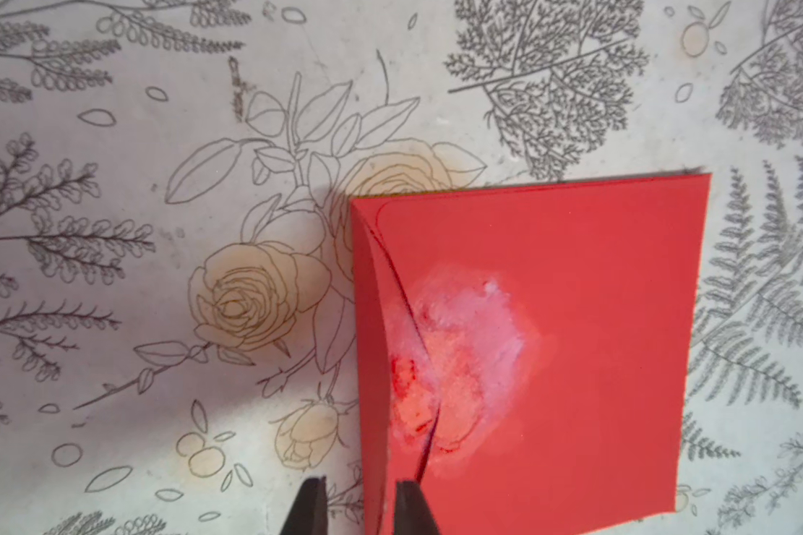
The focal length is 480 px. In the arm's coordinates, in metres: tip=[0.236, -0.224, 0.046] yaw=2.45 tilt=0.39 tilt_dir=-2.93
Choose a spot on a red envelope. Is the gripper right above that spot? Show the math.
Red envelope: at (523, 291)
Where the gripper would land: (341, 401)
Gap right in the picture ≈ 0.051 m
Gap up in the picture ≈ 0.026 m
Picture right, in the arm's axes = (cos(yaw), sin(yaw)) = (cos(2.45), sin(2.45)) = (-0.770, 0.638)
Picture up, in the arm's axes = (-sin(yaw), cos(yaw)) = (-0.638, -0.770)
Move = gap right × picture right + gap up × picture up = 0.051 × (-0.770, 0.638) + 0.026 × (-0.638, -0.770) = (-0.056, 0.013) m
Target = tip + move = (0.236, -0.224) + (-0.056, 0.013) = (0.180, -0.211) m
Length of the move = √((-0.056)² + 0.013²) = 0.057 m
Lined up (within 0.02 m)? 0.057 ≥ 0.02, so no
